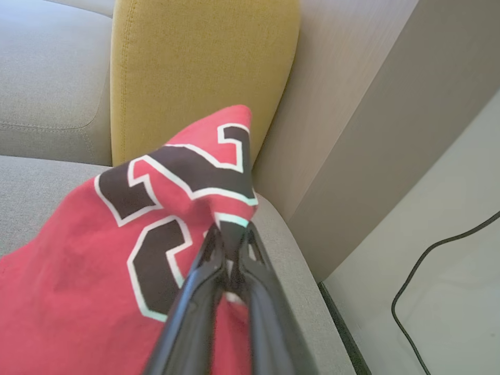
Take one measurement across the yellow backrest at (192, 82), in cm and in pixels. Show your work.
Actual size ≈ 30.5 cm
Edge pixels: (110, 82), (285, 82)
Apparent size = 285 - 110 = 175 px
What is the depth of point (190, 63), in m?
0.407
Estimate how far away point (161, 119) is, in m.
0.460
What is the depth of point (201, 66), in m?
0.412
